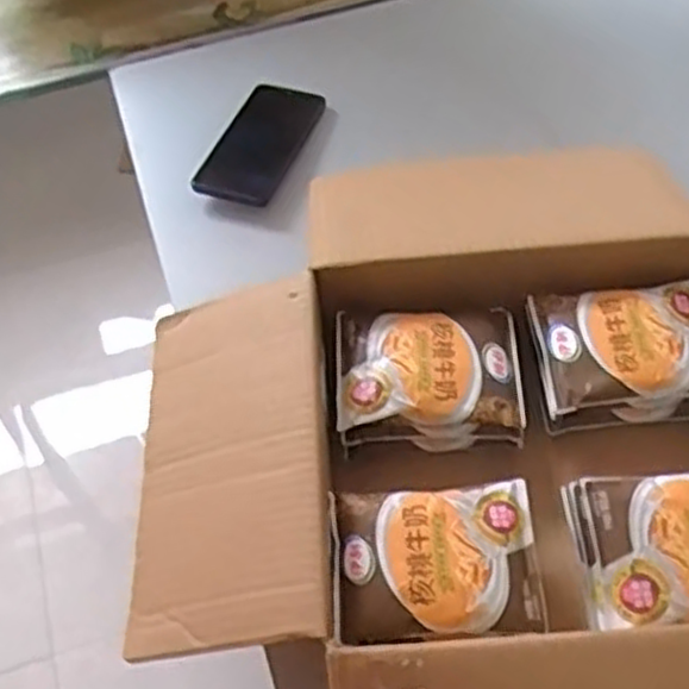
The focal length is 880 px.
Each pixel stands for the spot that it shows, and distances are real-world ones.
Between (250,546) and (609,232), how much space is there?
34.2 cm

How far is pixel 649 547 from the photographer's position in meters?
0.547

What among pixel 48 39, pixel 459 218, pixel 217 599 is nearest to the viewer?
pixel 217 599

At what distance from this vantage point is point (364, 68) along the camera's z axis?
0.877 meters

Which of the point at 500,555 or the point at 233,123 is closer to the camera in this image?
the point at 500,555

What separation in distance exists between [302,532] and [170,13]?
0.681 metres

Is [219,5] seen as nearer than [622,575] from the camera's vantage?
No

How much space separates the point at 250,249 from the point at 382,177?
17.0 centimetres

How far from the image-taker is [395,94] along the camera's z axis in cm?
87.0

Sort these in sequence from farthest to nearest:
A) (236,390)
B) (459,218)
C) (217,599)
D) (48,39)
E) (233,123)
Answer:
(48,39)
(233,123)
(459,218)
(236,390)
(217,599)

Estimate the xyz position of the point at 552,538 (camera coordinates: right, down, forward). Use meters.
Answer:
(0.151, 0.141, 0.634)

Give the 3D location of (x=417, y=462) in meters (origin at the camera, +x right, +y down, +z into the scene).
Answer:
(0.055, 0.089, 0.658)

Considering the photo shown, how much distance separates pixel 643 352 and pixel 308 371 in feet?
0.787

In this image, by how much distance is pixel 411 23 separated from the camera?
896 mm

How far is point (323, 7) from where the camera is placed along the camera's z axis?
3.192ft

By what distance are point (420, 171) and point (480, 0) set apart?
32.7 centimetres

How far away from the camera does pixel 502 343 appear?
0.646 meters

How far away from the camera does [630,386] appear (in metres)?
0.617

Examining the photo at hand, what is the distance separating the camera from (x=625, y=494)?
562 mm

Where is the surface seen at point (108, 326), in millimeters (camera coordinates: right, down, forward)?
(-757, -57, 2817)

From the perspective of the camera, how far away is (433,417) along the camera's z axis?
614 mm

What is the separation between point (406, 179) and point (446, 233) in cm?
7.8
